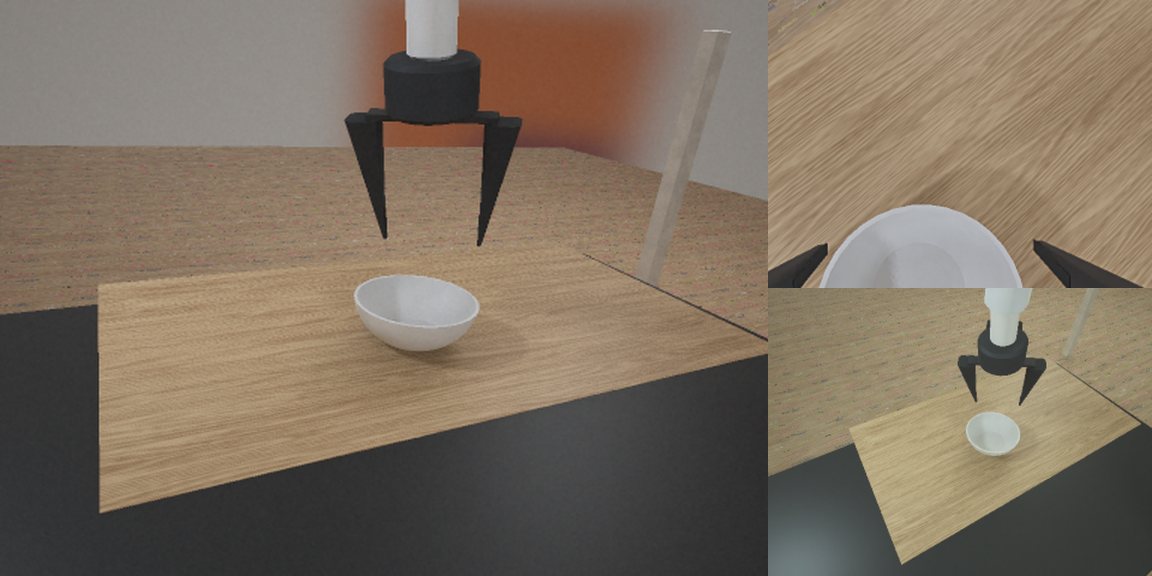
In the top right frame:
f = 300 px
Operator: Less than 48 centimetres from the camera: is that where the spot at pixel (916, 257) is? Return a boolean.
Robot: true
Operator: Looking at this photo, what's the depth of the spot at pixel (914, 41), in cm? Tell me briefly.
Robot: The depth of the spot at pixel (914, 41) is 24 centimetres.
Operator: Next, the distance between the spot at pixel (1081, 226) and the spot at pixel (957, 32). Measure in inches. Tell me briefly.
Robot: The spot at pixel (1081, 226) and the spot at pixel (957, 32) are 7 inches apart.
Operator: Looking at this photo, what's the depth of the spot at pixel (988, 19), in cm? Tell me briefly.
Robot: The range from the camera to the spot at pixel (988, 19) is 26 centimetres.
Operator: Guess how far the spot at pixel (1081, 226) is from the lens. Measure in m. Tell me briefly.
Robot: The camera is separated from the spot at pixel (1081, 226) by 0.24 metres.
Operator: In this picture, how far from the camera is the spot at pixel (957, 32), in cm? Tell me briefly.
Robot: The camera is separated from the spot at pixel (957, 32) by 25 centimetres.
